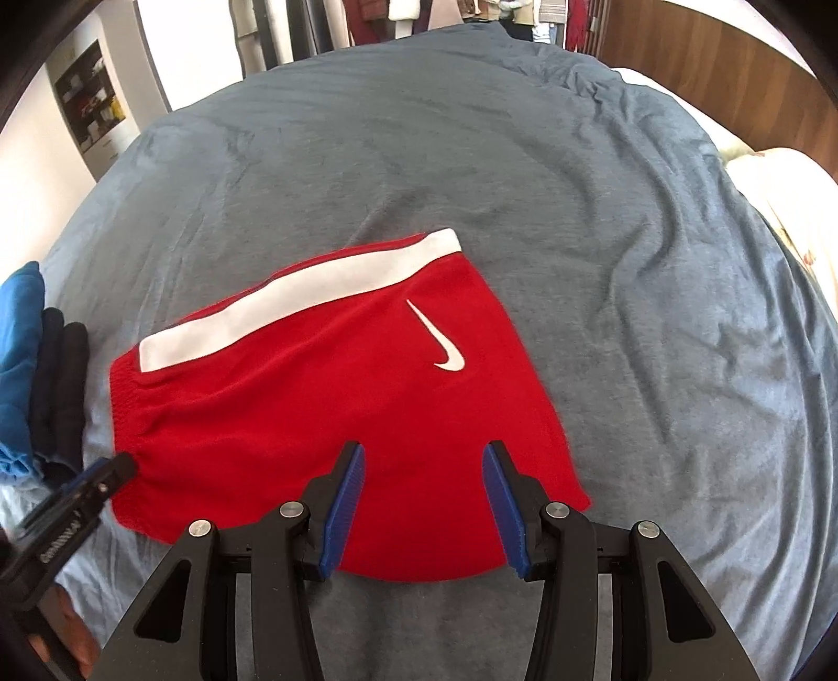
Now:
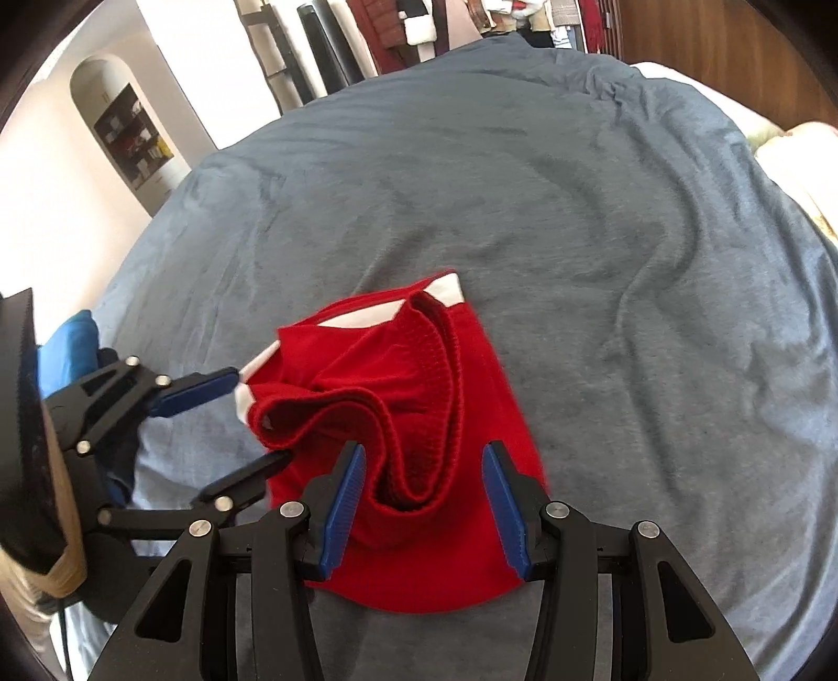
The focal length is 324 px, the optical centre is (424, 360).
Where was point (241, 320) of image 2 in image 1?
[209, 273]
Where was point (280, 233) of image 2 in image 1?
[253, 185]
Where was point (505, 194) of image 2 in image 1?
[495, 167]
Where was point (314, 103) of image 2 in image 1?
[281, 68]
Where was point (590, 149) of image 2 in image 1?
[573, 138]
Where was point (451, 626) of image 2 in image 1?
[490, 591]
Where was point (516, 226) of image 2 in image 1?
[509, 197]
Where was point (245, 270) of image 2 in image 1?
[213, 221]
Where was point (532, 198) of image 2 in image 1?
[522, 174]
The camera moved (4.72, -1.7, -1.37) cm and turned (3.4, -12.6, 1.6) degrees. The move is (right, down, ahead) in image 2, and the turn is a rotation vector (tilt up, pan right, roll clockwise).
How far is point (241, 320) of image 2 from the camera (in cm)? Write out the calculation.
In image 1: (209, 273)
Lens distortion: too large to triangulate
Depth ≈ 27.6 cm
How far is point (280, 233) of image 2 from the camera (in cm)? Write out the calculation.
In image 1: (253, 185)
Lens distortion: too large to triangulate
Depth ≈ 33.9 cm
